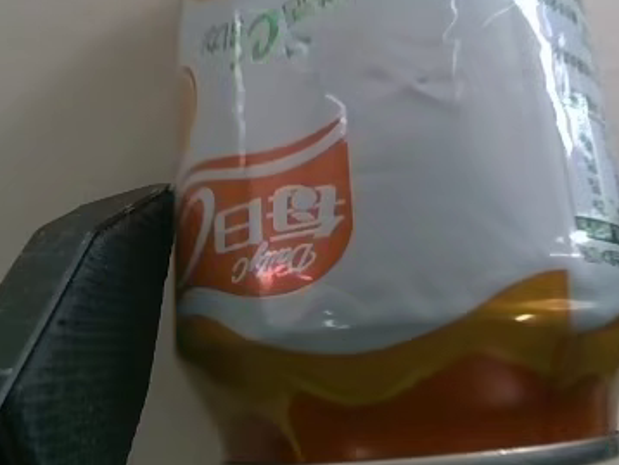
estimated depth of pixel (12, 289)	7 cm
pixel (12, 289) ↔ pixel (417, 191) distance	4 cm
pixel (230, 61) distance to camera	8 cm
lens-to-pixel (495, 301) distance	7 cm
